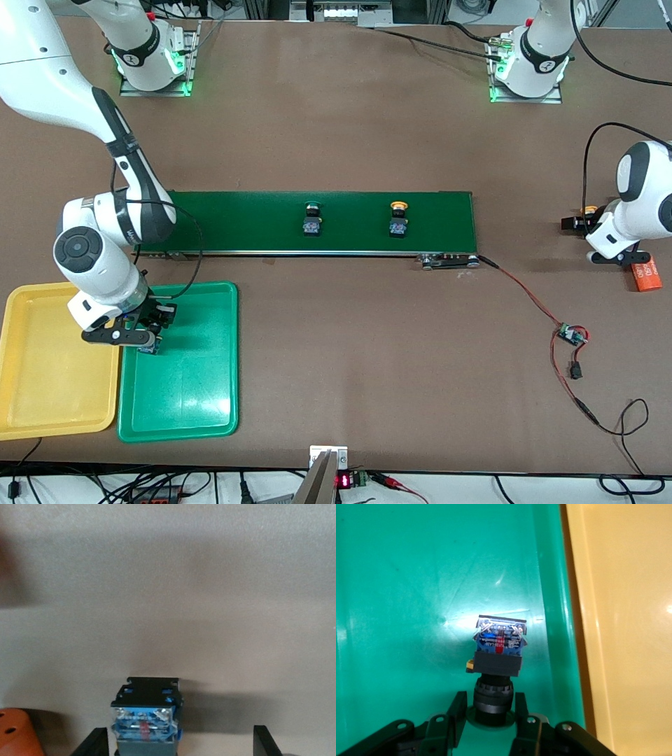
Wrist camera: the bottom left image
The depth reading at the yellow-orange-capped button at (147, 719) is 5 inches.
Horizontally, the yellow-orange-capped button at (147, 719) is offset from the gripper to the left.
